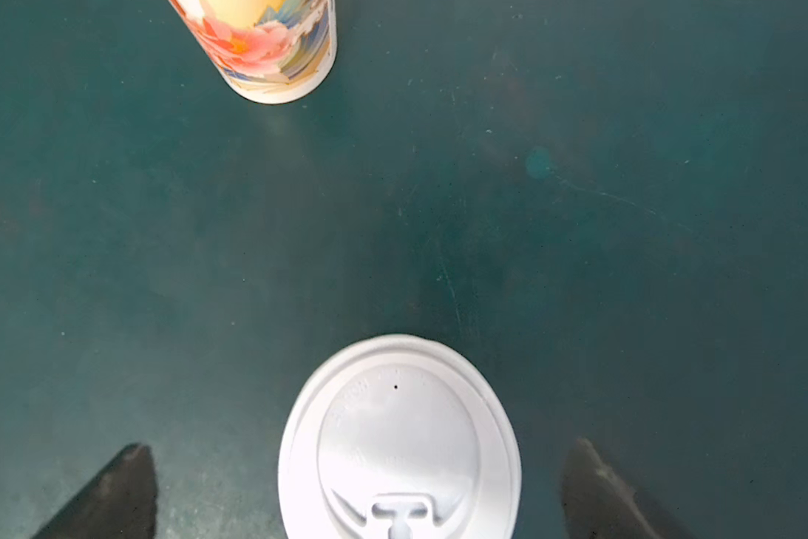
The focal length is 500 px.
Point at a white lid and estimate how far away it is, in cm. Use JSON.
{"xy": [398, 458], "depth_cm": 18.9}
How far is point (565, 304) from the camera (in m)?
0.21
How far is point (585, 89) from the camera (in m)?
0.24
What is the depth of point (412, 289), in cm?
21.7
